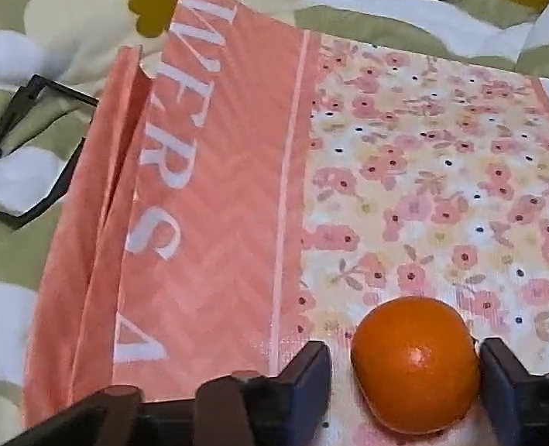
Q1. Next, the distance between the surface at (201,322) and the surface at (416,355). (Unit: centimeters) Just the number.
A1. 7.2

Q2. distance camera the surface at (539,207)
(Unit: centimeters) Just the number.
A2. 18.8

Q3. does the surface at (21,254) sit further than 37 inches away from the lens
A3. Nope.

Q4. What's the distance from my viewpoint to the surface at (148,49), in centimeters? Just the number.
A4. 50.1

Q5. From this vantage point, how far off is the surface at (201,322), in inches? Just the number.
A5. 7.1

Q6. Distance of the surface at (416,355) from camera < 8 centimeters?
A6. Nope.

